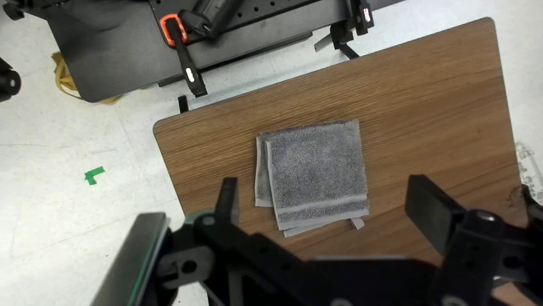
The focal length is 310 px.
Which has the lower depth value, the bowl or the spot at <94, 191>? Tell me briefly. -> No bowl in view, so I can't say.
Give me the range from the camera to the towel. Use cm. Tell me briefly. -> Looks like 56.4 cm.
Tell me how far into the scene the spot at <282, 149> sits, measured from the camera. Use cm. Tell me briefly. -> That's 54.4 cm.
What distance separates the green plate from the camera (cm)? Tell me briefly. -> I don't see a green plate.
